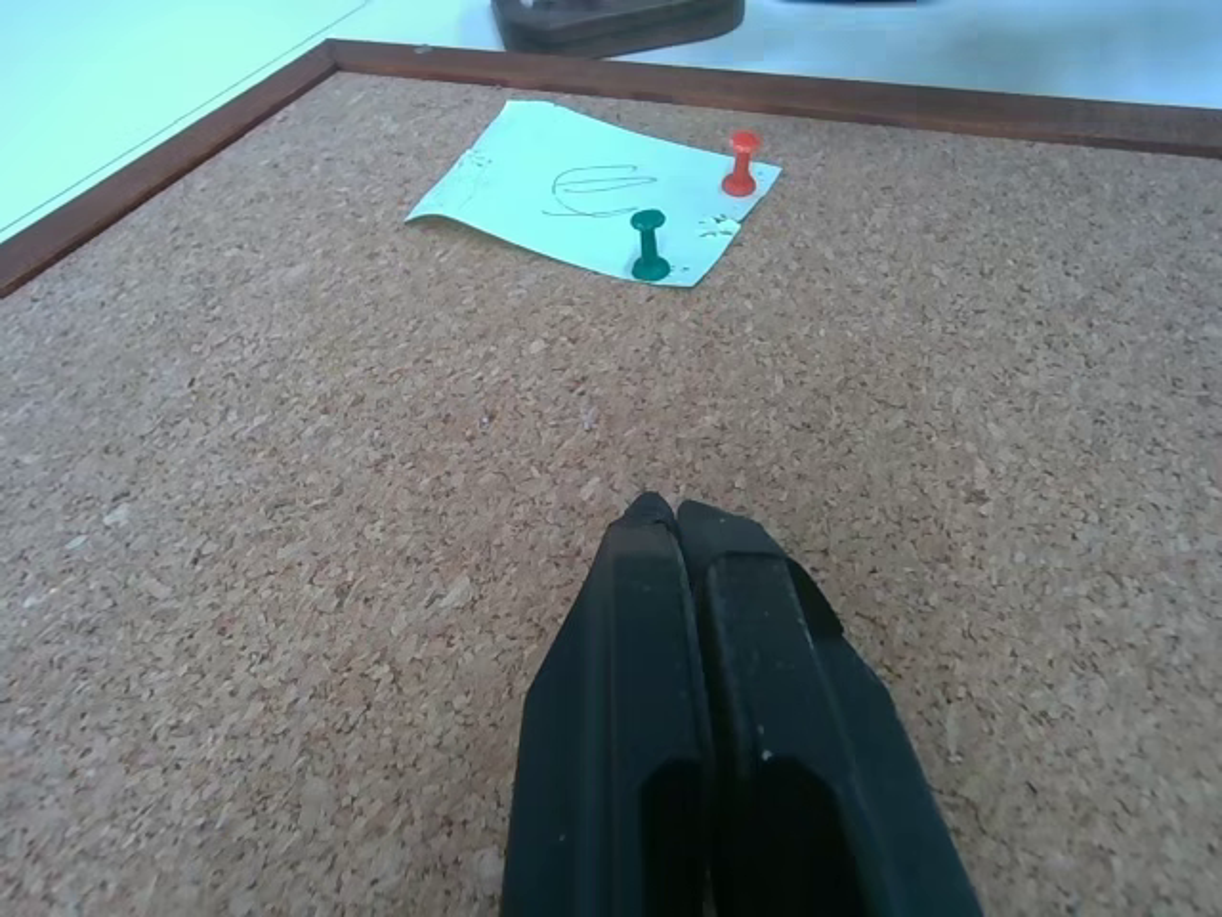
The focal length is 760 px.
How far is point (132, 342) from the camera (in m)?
0.15
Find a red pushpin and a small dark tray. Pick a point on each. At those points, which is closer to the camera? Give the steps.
Red pushpin: at (739, 186), depth ~ 16.8 cm
Small dark tray: at (548, 27), depth ~ 25.6 cm
Comparison: 16.8 < 25.6
Closer to the camera: red pushpin
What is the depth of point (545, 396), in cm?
13.1
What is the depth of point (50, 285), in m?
0.17
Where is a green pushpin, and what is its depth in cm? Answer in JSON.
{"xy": [652, 266], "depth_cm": 15.3}
